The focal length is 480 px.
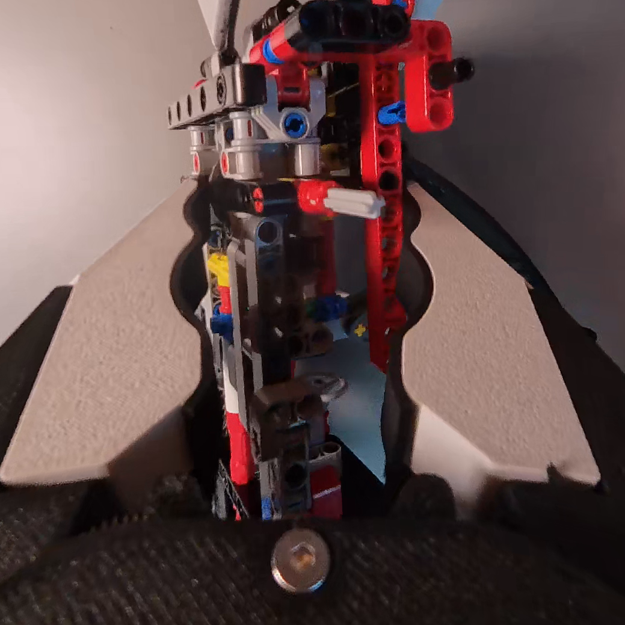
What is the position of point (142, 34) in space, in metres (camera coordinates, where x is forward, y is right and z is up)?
(0.182, -0.070, 0.115)

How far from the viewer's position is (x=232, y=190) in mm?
117

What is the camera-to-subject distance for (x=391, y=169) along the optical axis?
11.2 centimetres

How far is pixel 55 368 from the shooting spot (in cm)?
7.8

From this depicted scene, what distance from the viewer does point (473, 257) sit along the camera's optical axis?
0.101 m

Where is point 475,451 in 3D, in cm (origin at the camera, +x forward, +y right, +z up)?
(6.9, 2.2, -1.7)

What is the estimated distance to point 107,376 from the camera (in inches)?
3.02

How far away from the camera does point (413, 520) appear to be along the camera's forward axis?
6.2 cm

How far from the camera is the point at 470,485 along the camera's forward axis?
0.231 feet

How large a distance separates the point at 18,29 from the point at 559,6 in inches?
8.61

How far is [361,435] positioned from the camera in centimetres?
22.7

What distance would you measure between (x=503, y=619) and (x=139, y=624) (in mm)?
34

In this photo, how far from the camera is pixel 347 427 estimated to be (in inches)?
8.89

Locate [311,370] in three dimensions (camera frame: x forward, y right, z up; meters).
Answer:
(0.214, 0.000, -0.022)
